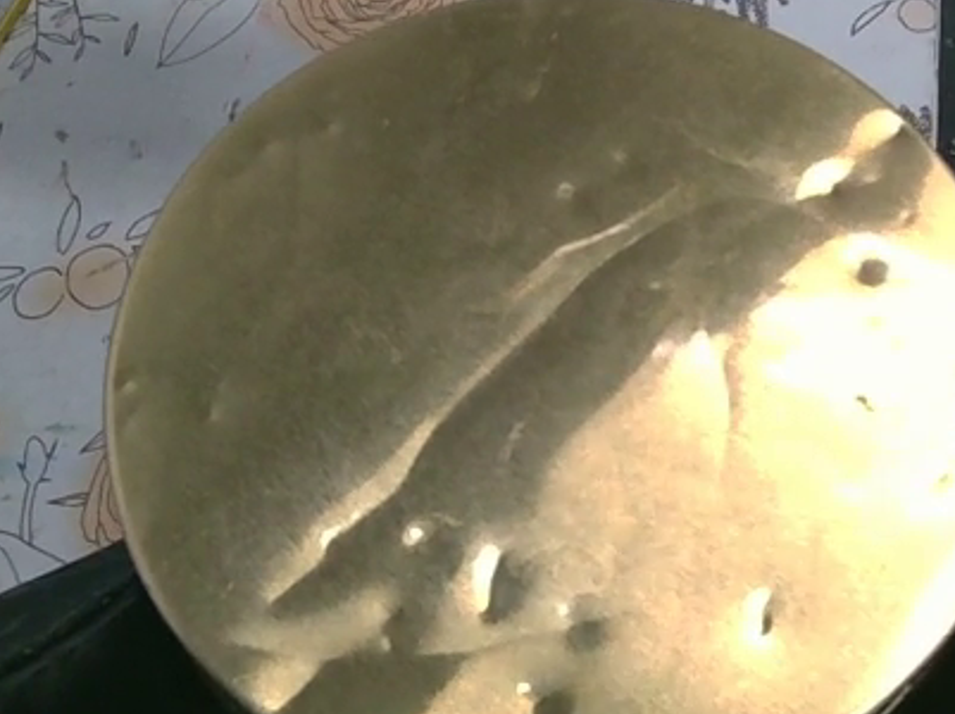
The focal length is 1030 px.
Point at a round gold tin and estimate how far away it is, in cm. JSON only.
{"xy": [567, 360], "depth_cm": 8.9}
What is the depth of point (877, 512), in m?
0.084
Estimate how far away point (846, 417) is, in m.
0.087
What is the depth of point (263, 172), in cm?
9.8
